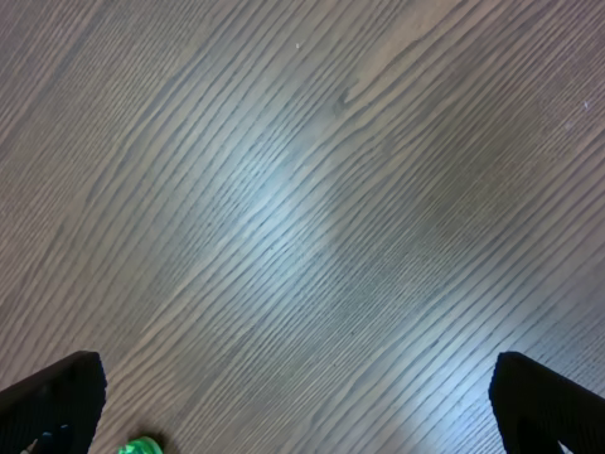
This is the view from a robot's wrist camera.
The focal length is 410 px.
The range from the camera to pixel (460, 411) is 352 mm.
The camera's distance to pixel (146, 139) comes out to 348 mm.
The direct distance between pixel (409, 42) and pixel (460, 411) works out to 308 mm.
Seen from the camera, pixel (159, 251) lies at a depth of 360 mm.
The distance between the lens and pixel (284, 109) is 334 mm.
The distance of pixel (159, 251) from pixel (284, 109) is about 165 mm.
The distance from the camera to pixel (451, 327) is 343 mm.
Pixel (555, 237) is at a depth of 327 mm.
